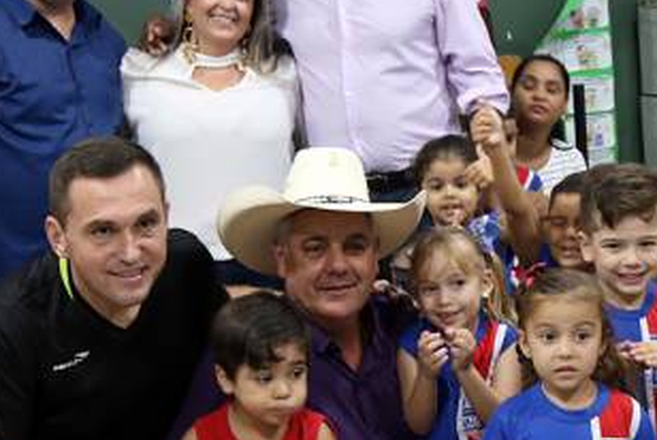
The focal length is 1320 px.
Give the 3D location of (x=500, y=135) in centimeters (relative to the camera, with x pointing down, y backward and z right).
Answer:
(-19, -305, 40)

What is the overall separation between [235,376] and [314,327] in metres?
0.25

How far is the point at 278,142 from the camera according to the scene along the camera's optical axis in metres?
3.04

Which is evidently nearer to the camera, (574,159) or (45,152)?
(45,152)

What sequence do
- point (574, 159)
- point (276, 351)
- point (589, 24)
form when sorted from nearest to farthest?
point (276, 351) < point (574, 159) < point (589, 24)

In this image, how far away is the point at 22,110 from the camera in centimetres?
311

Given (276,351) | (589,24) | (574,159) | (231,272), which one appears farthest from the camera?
(589,24)

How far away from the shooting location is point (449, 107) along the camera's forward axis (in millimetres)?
3287

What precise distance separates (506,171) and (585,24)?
7.91 ft

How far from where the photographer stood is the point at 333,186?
2467mm

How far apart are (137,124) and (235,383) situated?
100cm

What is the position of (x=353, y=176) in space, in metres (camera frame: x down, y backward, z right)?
(-0.08, -2.52, 0.05)

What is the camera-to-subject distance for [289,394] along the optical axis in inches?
89.1

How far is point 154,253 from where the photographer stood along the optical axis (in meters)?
2.37

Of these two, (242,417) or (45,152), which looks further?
(45,152)

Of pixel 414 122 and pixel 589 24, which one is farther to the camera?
pixel 589 24

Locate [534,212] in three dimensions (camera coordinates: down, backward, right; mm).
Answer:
(-19, -3210, 502)

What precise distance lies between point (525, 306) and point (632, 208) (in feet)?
1.14

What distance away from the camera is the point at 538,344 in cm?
219

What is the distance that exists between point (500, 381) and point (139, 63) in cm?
123

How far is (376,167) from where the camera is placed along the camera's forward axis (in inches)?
126

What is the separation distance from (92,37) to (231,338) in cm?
118

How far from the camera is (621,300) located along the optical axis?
8.07 feet
